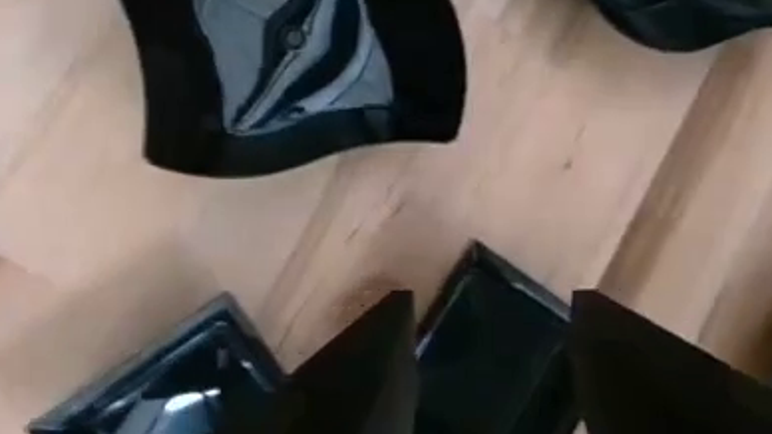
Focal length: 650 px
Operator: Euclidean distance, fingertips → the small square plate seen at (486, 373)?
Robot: ~10.6 cm.
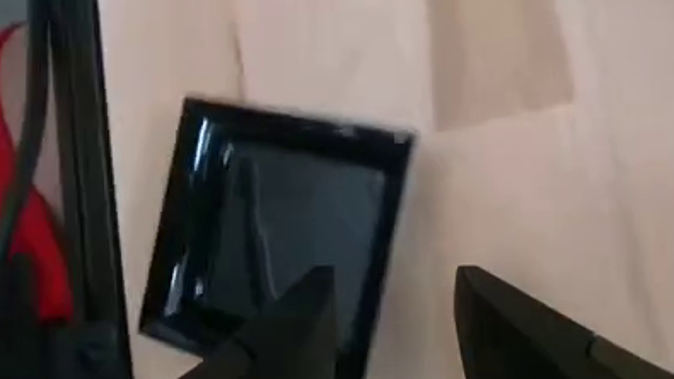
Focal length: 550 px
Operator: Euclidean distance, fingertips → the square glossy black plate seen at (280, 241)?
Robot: ~4.3 cm.
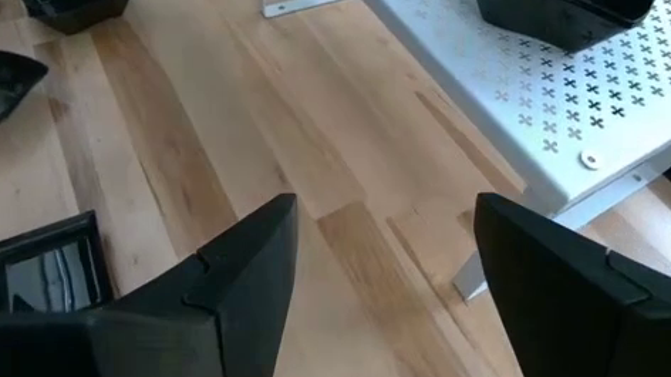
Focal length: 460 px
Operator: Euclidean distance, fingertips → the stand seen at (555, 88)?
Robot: ~14.8 cm.
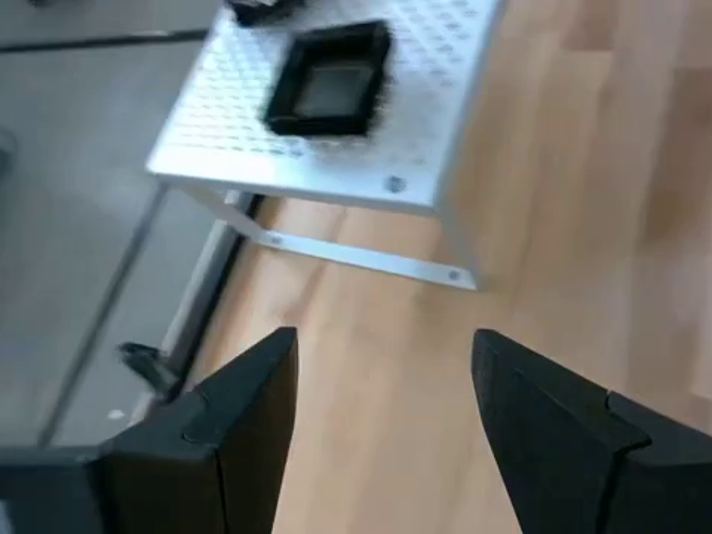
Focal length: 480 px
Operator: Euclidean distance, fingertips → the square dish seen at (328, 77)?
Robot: ~20.5 cm.
